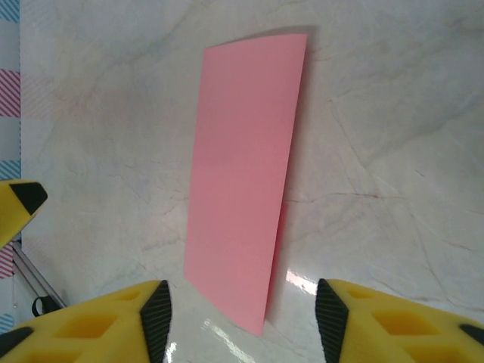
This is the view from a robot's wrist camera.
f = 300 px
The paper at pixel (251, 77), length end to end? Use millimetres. 200
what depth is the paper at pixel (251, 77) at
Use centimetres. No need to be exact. 20
